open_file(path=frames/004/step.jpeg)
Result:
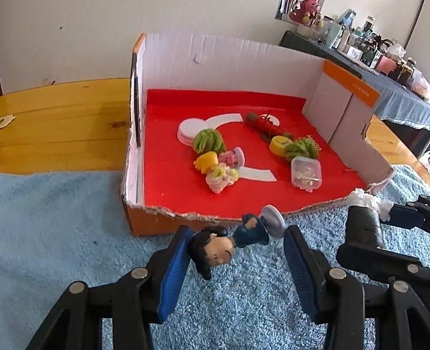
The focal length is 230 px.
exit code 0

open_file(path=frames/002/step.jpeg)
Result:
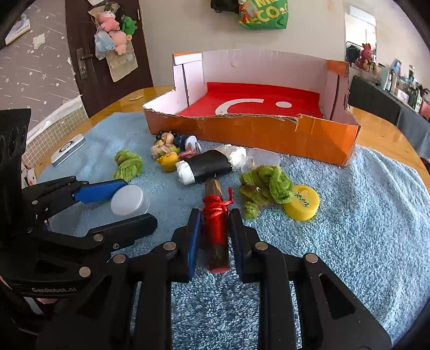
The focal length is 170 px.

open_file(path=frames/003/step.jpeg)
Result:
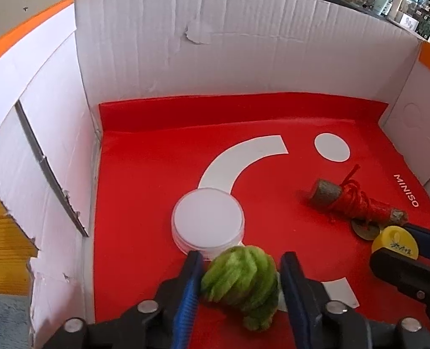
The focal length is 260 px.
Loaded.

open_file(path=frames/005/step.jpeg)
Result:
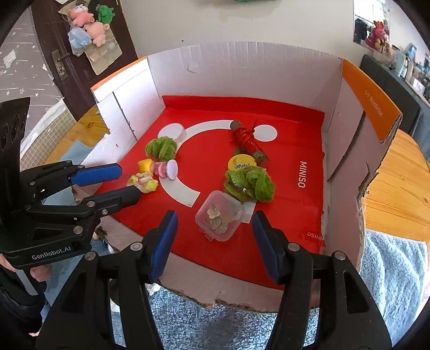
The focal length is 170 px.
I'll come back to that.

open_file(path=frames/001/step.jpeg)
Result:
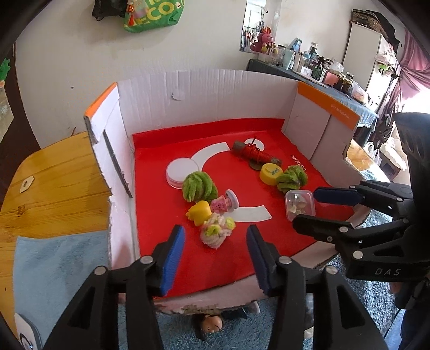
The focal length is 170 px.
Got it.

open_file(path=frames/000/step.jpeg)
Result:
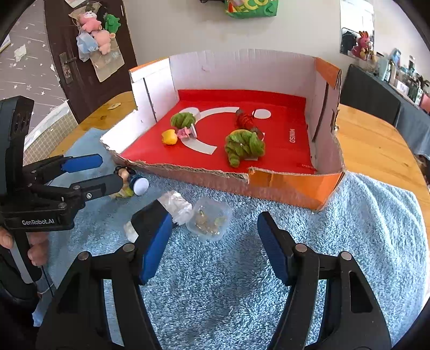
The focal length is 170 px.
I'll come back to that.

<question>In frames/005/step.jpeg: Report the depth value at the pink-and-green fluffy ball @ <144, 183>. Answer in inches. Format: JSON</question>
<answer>{"value_in": 6.3}</answer>
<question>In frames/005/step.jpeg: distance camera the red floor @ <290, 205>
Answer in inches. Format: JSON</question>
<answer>{"value_in": 5.4}</answer>
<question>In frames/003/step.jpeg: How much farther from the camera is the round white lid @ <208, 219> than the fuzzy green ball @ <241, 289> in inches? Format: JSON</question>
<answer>{"value_in": 1.4}</answer>
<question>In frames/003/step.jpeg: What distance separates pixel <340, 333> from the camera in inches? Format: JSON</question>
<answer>{"value_in": 2.2}</answer>
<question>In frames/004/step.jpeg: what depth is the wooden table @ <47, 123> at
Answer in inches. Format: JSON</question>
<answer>{"value_in": 10.2}</answer>
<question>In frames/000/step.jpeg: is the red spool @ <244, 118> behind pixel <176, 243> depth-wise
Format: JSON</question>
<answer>{"value": true}</answer>
